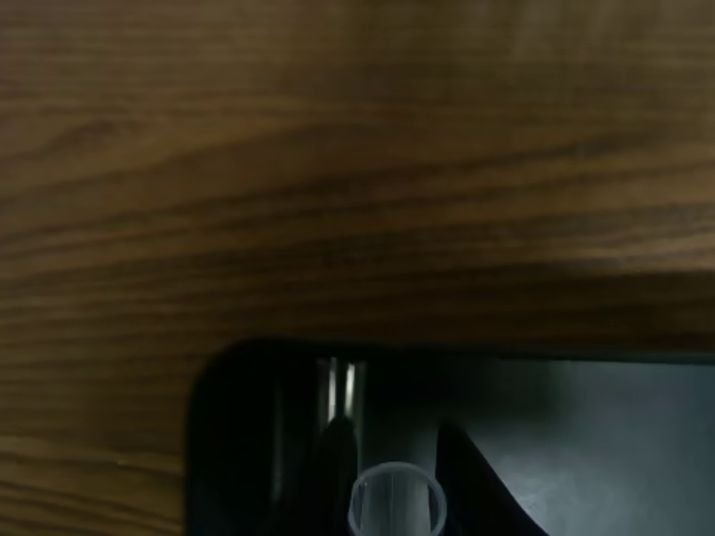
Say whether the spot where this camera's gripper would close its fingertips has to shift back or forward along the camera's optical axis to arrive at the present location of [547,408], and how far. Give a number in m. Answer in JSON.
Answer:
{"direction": "forward", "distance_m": 0.060}

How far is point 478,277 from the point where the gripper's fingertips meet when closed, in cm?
8.3

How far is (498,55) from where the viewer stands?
0.551 ft

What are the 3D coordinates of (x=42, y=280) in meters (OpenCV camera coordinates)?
(-0.120, 0.005, 0.193)

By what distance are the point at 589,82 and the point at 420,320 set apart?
10.2 cm

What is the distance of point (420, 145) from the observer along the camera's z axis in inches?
6.73

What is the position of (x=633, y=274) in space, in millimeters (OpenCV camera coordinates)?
(93, 2, 156)

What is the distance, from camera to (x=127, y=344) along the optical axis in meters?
0.19

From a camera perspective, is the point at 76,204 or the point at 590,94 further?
the point at 76,204

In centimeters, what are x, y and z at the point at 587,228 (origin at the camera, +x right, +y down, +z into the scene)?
(7.9, -1.4, 15.9)

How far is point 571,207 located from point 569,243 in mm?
12

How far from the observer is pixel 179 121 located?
187mm

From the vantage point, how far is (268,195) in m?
0.18

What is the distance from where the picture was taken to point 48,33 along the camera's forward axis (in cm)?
19.8

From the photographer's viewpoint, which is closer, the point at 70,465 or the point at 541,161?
the point at 541,161

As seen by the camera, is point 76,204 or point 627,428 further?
point 76,204

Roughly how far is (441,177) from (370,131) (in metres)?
0.03

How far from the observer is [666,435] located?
0.487 feet

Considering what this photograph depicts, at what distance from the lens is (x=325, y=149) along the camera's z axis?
0.579 ft

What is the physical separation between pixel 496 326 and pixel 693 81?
0.354ft

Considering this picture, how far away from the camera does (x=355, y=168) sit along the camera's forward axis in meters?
0.17

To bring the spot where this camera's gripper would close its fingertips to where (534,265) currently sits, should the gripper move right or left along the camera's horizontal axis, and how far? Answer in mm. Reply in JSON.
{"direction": "right", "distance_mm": 53}

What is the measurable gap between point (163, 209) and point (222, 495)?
0.10 metres

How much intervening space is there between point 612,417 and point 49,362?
0.20 metres

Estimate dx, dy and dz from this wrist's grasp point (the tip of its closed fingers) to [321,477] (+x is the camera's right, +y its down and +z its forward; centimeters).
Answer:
(-1.3, -0.4, -2.3)
